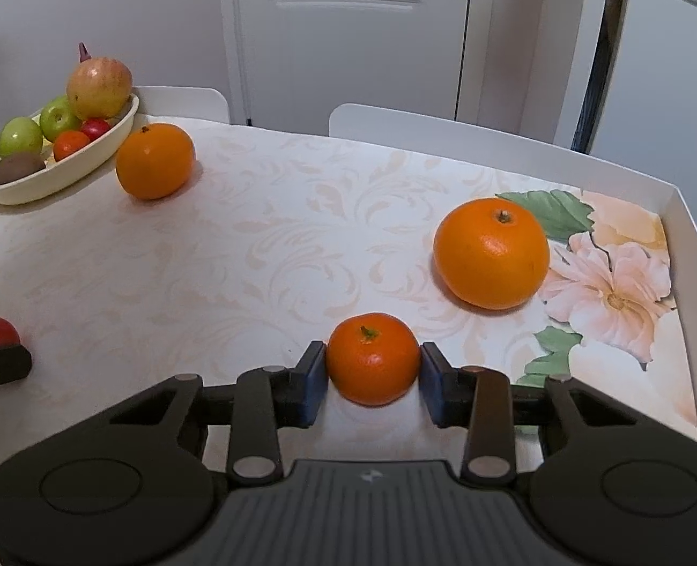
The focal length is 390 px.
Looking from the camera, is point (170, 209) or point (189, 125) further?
point (189, 125)

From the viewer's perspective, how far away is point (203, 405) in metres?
0.09

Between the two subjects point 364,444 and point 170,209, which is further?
point 170,209

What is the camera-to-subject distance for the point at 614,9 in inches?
8.03

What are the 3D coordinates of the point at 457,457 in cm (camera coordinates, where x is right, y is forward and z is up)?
(4.1, 14.1, -6.8)

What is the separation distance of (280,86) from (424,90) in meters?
0.51

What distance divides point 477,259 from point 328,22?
1.16 metres

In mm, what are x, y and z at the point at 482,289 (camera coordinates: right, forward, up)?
(61, 176, -3)

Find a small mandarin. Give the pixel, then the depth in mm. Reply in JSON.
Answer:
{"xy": [373, 359], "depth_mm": 126}

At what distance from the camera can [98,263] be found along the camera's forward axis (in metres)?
0.22

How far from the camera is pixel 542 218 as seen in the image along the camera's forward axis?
9.52 inches

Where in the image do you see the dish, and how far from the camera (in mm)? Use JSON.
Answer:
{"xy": [69, 171], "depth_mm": 265}

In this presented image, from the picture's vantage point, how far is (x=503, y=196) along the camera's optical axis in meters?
0.26

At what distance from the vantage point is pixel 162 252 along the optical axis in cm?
22.5

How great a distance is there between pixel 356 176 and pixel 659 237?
8.82 inches

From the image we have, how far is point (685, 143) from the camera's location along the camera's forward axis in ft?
0.79

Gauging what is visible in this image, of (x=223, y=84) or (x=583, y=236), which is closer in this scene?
(x=583, y=236)

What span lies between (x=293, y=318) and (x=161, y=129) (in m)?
0.17

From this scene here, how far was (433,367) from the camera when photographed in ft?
0.38
